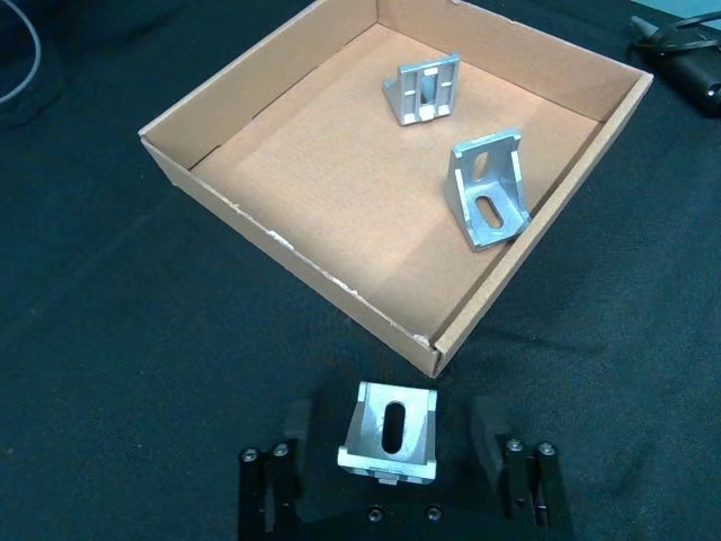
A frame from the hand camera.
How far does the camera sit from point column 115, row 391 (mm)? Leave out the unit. 217
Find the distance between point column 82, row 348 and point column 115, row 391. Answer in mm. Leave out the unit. 32
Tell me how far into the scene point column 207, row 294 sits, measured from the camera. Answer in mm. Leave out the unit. 240
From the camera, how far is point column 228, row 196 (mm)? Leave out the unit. 268
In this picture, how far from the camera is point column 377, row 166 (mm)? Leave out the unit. 271
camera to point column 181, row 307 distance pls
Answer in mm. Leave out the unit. 237
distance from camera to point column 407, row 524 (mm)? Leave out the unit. 99
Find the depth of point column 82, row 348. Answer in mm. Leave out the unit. 229
